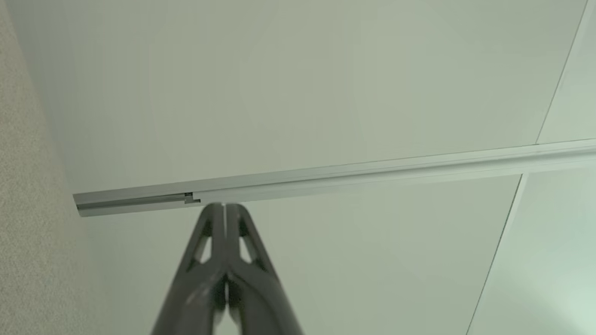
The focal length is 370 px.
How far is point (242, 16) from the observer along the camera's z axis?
62.4 cm

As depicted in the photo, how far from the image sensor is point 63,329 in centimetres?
30.1

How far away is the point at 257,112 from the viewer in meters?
0.71

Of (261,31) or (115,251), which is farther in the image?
(115,251)

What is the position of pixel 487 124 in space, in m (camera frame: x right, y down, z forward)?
(0.389, -0.087, 0.842)

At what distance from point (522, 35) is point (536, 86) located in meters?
0.12

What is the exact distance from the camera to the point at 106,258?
2.540 feet

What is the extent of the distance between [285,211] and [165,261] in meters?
0.30

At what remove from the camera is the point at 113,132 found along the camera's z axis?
2.142 ft

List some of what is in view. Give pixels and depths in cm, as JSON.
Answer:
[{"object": "metal rail", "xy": [376, 172], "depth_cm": 83.7}]

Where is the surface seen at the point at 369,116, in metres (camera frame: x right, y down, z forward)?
(0.138, -0.100, 0.771)

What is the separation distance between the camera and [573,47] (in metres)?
0.81

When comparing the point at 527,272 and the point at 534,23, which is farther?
the point at 527,272

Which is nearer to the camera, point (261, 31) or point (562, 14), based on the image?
point (261, 31)

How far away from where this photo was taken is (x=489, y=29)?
746 mm

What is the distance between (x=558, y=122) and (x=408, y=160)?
33.5 centimetres

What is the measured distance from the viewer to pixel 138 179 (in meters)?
0.71

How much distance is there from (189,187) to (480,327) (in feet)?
3.24
